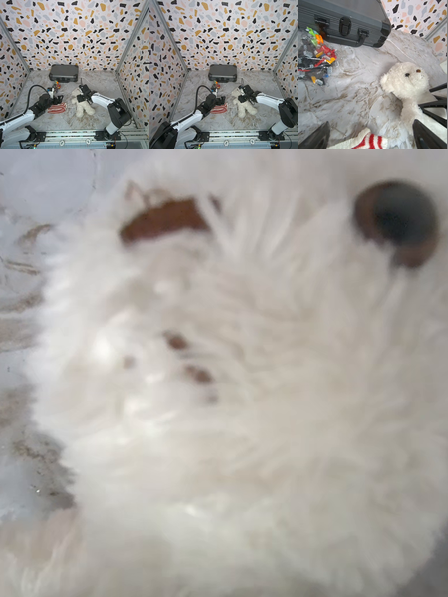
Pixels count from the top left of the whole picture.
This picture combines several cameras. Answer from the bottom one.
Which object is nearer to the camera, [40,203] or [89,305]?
[89,305]

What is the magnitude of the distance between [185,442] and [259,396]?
16 millimetres

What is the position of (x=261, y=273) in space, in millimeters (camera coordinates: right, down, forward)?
(7, -17, 73)

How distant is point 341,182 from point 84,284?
2.12 inches

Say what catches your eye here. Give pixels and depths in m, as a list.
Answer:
- teddy bear (262, 369): 0.071 m

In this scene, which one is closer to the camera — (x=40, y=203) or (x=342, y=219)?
(x=342, y=219)

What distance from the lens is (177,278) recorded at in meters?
0.07

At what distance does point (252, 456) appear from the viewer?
2.81 inches

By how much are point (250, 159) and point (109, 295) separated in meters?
0.04

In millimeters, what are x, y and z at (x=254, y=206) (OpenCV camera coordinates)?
(6, -28, 75)

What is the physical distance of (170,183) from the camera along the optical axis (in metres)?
0.08

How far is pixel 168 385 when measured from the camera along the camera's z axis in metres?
0.07

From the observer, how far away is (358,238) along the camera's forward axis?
7.6cm

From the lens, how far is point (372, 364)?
0.242 ft

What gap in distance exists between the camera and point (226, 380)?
0.07m

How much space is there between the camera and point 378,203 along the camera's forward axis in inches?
3.08
